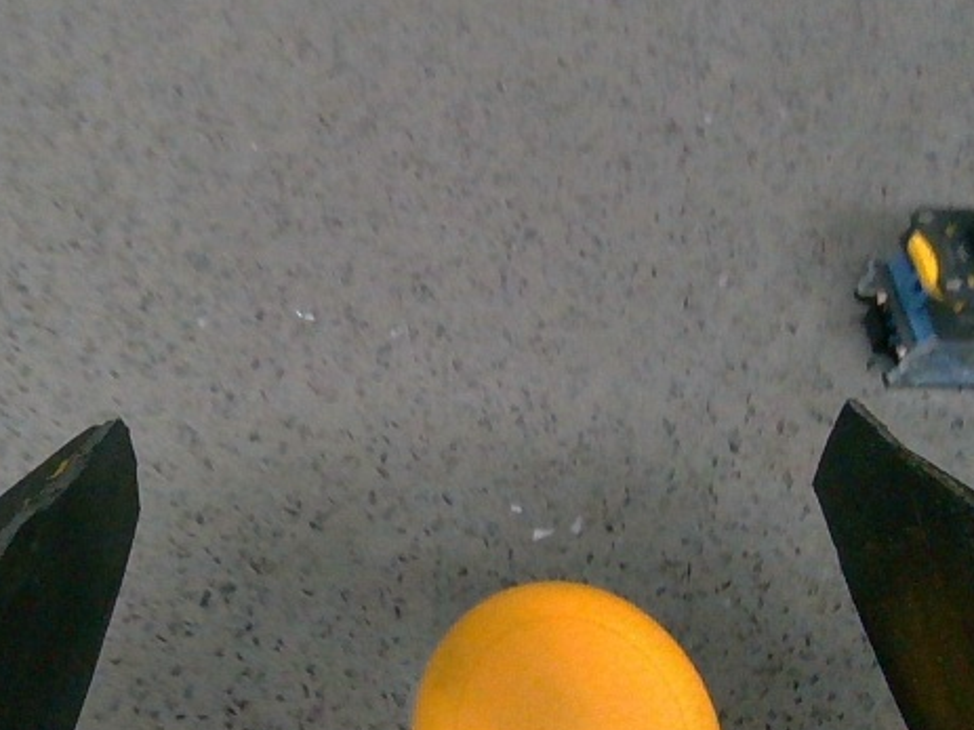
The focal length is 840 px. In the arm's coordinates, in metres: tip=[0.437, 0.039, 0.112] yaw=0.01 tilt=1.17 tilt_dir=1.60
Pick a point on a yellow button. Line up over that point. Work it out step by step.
Yellow button: at (566, 674)
Spot straight below the gripper: (431, 634)
Error right in the image ≈ 0.013 m
Error up in the image ≈ -0.022 m
Image right, in the arm's axes = (cos(yaw), sin(yaw)) = (cos(0.01), sin(0.01)) = (1.000, 0.010)
Image up, in the arm's axes = (-sin(yaw), cos(yaw)) = (-0.010, 1.000)
Move = error right · image right + error up · image up = 0.013 · (1.000, 0.010) + (-0.022) · (-0.010, 1.000) = (0.013, -0.022) m
New position = tip + move = (0.437, 0.039) + (0.013, -0.022) = (0.450, 0.017) m
Distance to move = √(0.013² + (-0.022)²) = 0.026 m
Already lined up (within 0.02 m)? 0.026 ≥ 0.02, so no
